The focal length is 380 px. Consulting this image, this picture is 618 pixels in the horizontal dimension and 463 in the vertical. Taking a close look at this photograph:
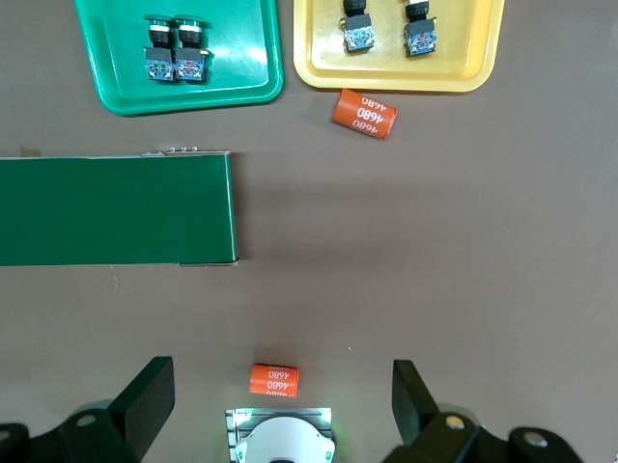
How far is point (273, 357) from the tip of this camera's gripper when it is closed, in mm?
528

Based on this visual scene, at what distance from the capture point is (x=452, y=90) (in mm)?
506

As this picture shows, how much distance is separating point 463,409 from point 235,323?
45.8 cm

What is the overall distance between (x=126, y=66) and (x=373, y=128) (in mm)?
352

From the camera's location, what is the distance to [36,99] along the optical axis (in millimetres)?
526

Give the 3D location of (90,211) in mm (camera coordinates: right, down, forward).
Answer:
(-299, -29, 501)

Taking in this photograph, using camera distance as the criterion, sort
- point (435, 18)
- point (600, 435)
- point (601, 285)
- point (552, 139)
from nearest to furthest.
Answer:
point (435, 18) → point (552, 139) → point (601, 285) → point (600, 435)

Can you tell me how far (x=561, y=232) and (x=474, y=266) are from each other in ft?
0.475

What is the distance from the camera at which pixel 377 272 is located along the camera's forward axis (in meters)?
0.612

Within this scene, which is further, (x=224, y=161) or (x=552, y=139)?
(x=552, y=139)

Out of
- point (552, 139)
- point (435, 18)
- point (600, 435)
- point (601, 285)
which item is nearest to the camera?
point (435, 18)

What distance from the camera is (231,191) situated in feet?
1.664

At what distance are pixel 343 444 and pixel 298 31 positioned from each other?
72.5 centimetres

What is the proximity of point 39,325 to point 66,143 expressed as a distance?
0.326m

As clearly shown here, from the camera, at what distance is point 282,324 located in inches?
25.25

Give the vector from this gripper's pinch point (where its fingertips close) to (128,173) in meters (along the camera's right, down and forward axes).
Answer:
(-0.229, -0.138, 0.324)

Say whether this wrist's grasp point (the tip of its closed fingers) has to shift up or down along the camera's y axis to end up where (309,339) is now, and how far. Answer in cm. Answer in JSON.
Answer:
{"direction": "down", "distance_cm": 12.5}

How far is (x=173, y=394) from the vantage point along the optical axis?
14.9cm

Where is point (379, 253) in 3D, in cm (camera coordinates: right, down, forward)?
(11.0, 3.2, 60.1)

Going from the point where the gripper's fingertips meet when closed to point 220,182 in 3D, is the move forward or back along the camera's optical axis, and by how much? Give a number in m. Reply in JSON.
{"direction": "forward", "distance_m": 0.333}

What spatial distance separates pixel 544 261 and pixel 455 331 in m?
0.185

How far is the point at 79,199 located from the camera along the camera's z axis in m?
0.496

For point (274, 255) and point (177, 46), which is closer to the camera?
point (177, 46)

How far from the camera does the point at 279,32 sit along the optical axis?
0.501 meters

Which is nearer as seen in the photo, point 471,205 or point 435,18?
point 435,18

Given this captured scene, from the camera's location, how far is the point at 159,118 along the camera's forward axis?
53.5 cm

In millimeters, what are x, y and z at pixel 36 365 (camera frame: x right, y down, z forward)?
(-494, 237, 664)
